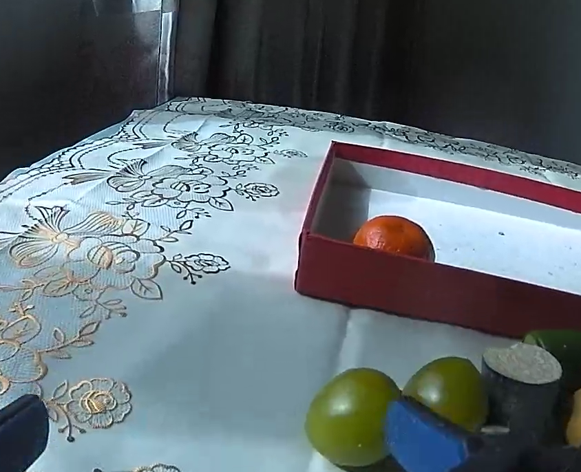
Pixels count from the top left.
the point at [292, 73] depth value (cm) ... 88.3
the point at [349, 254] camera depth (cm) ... 24.6
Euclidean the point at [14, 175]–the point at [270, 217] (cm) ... 21.3
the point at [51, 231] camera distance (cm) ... 28.8
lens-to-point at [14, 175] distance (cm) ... 37.1
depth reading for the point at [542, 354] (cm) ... 19.0
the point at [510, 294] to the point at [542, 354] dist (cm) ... 5.1
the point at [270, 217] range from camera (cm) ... 34.4
